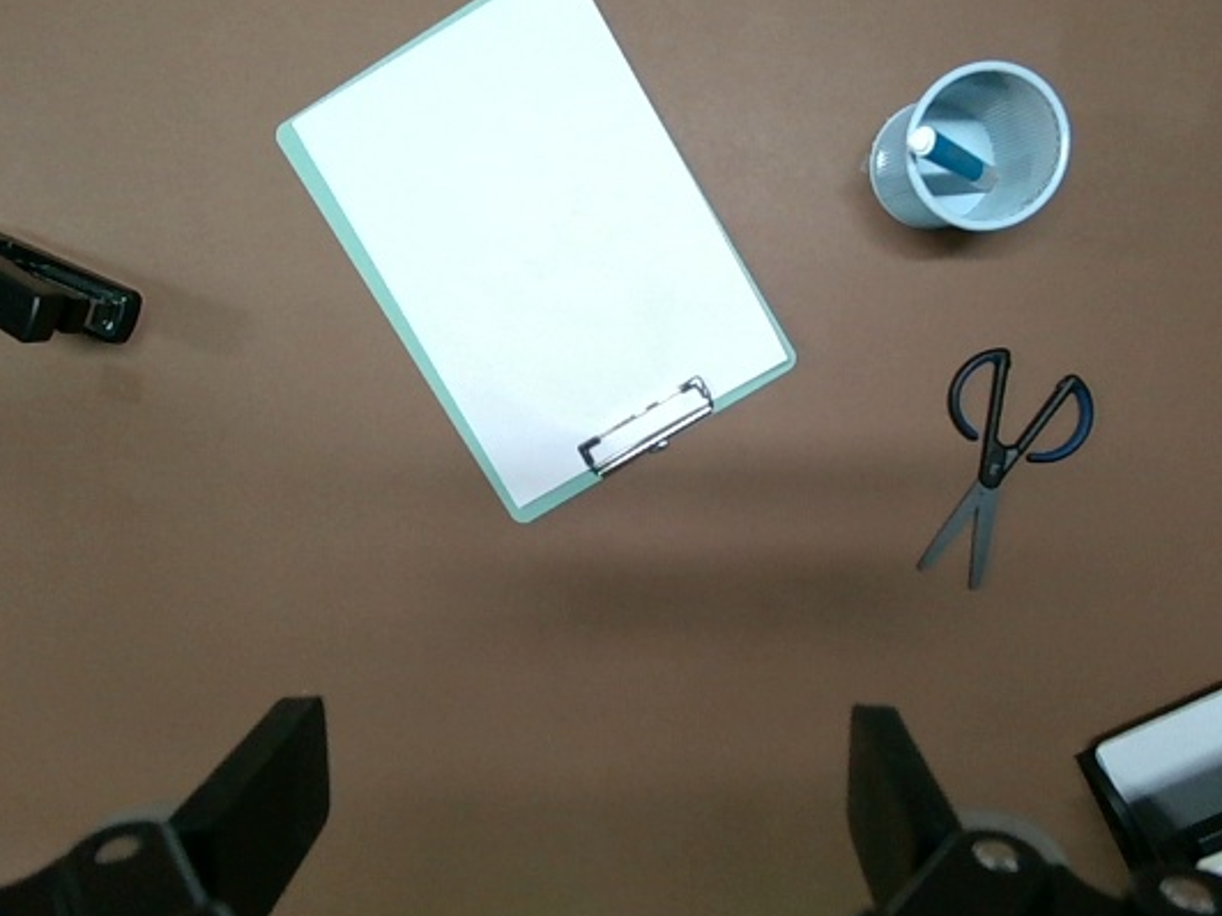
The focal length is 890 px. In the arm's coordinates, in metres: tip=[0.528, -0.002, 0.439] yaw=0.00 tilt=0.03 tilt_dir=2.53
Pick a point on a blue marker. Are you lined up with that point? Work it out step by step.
Blue marker: at (928, 143)
Spot straight below the gripper: (649, 428)
Gap right in the picture ~ 0.150 m
Gap up in the picture ~ 0.163 m
Picture right, in the arm's axes = (cos(yaw), sin(yaw)) = (cos(0.00), sin(0.00)) = (1.000, 0.000)
Picture up, in the arm's axes = (-sin(yaw), cos(yaw)) = (0.000, 1.000)
Move = gap right * picture right + gap up * picture up = 0.150 * (1.000, 0.000) + 0.163 * (0.000, 1.000) = (0.150, 0.163) m
Goal = tip + move = (0.528, -0.002) + (0.150, 0.163) = (0.678, 0.161) m
Length of the move = sqrt(0.150**2 + 0.163**2) = 0.222 m
Lined up (within 0.02 m)? 0.222 >= 0.02, so no
